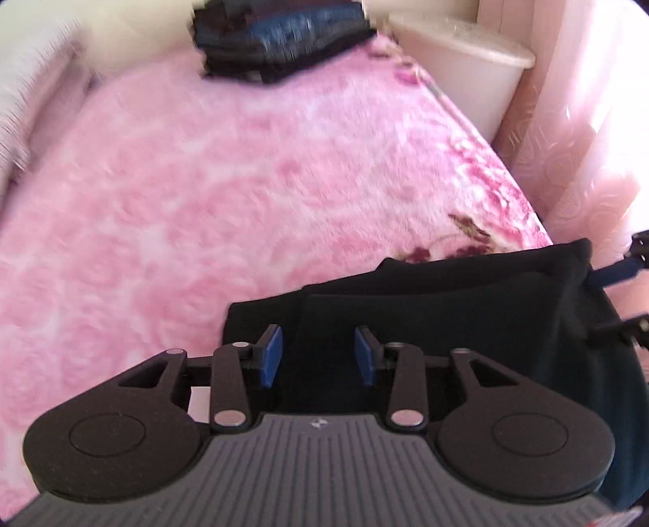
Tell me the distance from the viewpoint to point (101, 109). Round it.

about 46 centimetres

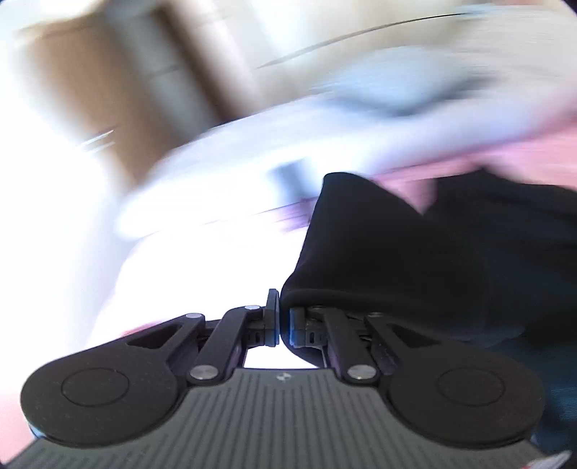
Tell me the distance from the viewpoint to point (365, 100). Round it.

about 58 centimetres

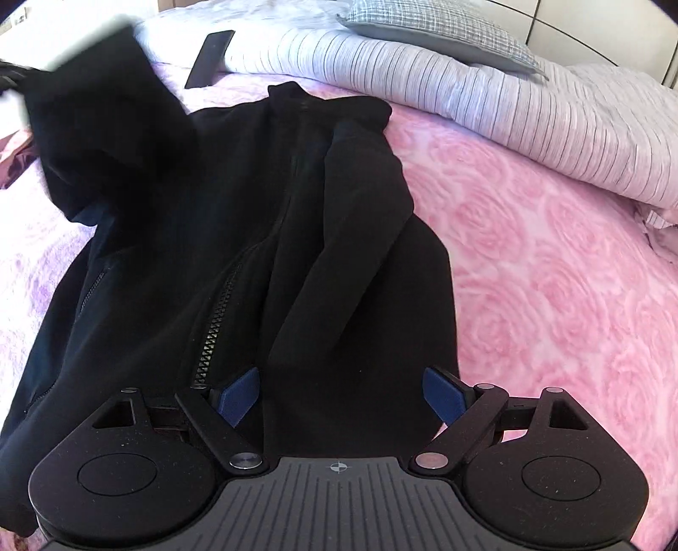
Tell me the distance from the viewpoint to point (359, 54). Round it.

about 43 centimetres

